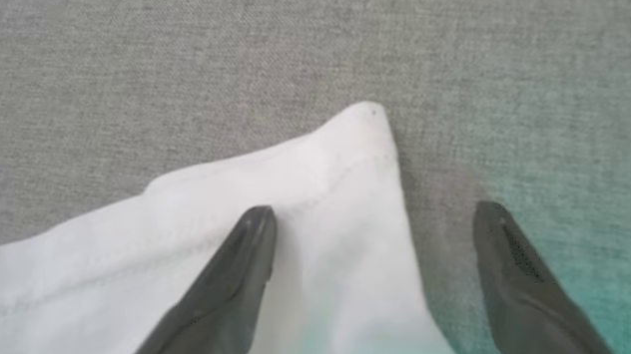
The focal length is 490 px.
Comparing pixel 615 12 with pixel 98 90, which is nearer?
pixel 615 12

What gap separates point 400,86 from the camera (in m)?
0.113

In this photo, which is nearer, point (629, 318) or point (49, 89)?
point (629, 318)

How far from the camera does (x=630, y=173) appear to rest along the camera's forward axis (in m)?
0.090

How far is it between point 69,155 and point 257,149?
0.188 ft

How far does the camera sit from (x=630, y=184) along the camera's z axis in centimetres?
8.9

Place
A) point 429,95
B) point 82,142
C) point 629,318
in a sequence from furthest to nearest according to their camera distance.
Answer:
point 82,142 → point 429,95 → point 629,318

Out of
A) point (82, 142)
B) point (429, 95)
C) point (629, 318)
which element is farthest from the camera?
point (82, 142)

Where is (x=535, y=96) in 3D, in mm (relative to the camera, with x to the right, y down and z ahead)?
(47, -17, 101)

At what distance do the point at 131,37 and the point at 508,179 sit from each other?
0.114 m

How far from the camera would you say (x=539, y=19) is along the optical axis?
0.108 m

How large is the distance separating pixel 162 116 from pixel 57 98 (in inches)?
1.52

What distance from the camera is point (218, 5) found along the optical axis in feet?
0.463

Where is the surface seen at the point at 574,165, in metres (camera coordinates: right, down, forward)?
(0.052, -0.002, 0.094)

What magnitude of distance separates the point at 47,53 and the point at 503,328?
15.2 centimetres

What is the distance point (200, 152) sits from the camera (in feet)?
0.413

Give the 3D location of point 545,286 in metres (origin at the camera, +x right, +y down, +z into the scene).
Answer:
(0.037, 0.018, 0.076)

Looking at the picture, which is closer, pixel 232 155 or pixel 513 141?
pixel 513 141

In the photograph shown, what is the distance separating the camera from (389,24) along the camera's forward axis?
12.0cm

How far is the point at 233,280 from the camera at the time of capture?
0.286ft

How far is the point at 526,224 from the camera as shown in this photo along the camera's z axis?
93 millimetres

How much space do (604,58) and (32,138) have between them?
15.2 cm

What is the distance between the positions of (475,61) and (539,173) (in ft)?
0.100
